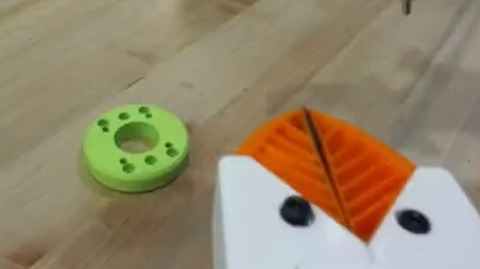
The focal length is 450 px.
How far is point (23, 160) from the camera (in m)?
0.38
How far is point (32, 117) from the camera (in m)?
0.42
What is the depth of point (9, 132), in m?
0.41
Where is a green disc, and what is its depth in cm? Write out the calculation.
Position in the image: (136, 143)
Edge pixels: (83, 148), (187, 148)
Span in pixels = 187 − 83 = 104 px
Physical span ≈ 8.6 cm
Distance = focal length × physical span / span in pixels = 450 × 8.6 / 104 = 37.2 cm
